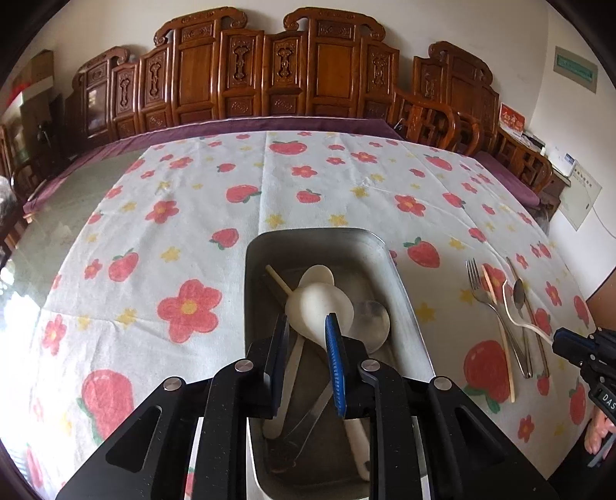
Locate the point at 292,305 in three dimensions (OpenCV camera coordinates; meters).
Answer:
(-0.012, 0.035, 0.185)

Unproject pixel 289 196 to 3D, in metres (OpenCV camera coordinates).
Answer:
(-0.026, -0.095, 0.334)

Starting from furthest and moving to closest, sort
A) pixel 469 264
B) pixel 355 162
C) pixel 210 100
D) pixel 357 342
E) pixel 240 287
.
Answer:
pixel 210 100 → pixel 355 162 → pixel 469 264 → pixel 240 287 → pixel 357 342

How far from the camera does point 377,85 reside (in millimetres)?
939

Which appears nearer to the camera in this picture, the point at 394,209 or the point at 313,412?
the point at 313,412

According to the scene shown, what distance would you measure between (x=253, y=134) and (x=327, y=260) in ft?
1.436

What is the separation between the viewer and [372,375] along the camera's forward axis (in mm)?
74

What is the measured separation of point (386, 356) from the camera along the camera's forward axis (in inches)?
7.41

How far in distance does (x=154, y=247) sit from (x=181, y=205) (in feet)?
0.288

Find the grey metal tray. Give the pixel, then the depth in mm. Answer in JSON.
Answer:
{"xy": [316, 233], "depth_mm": 213}

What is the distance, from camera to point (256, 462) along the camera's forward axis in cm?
9.3

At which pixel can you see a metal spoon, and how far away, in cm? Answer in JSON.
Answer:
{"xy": [372, 324], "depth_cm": 18.6}

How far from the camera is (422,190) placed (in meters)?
0.386

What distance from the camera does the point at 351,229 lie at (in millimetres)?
214

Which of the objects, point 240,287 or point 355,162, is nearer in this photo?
point 240,287

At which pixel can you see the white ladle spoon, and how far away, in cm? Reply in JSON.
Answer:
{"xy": [320, 308], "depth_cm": 17.3}

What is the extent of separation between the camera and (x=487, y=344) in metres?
0.195

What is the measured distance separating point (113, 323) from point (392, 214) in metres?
0.384

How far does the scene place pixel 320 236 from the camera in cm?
21.4

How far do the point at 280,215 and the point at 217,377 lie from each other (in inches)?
10.02

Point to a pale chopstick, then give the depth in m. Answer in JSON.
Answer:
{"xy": [280, 283], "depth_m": 0.207}
